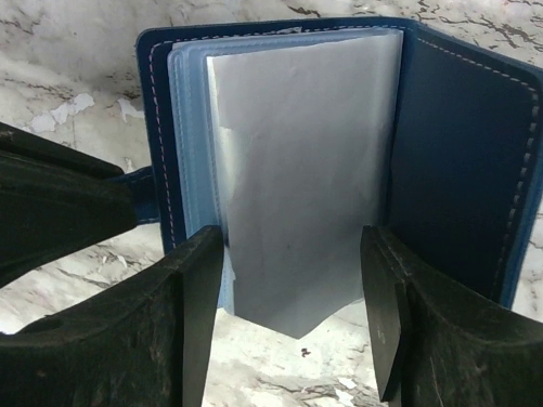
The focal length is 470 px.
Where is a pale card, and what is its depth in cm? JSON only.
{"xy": [296, 186], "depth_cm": 14.0}
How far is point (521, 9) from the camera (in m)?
0.138
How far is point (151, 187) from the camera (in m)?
0.137
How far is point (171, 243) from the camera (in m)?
0.146
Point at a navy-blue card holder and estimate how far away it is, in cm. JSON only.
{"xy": [470, 163], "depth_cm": 11.3}
